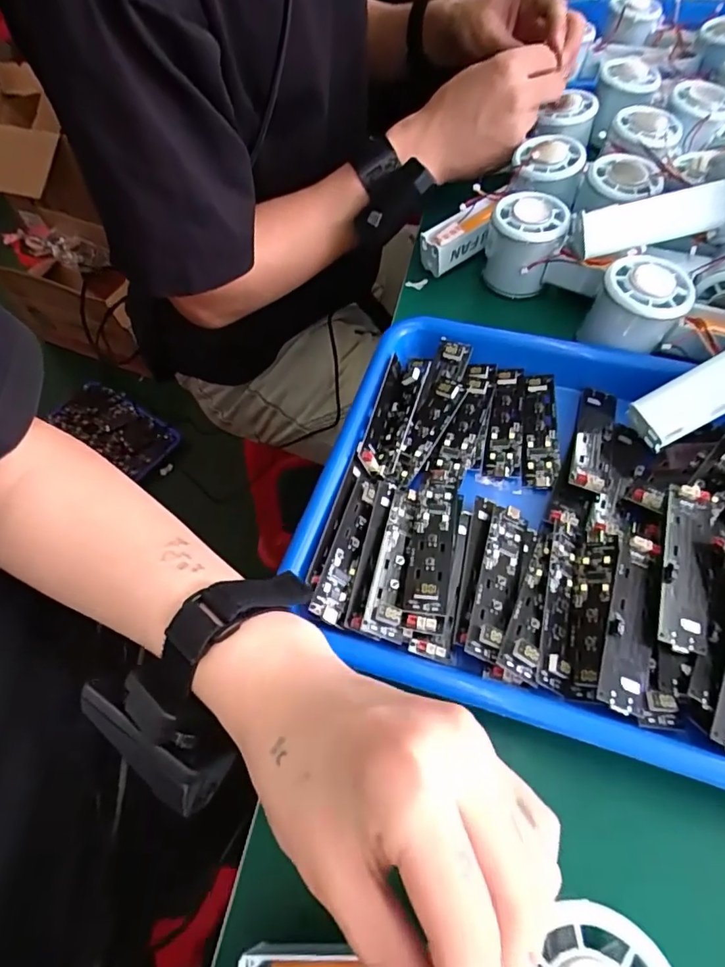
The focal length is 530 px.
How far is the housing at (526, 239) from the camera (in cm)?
42.2
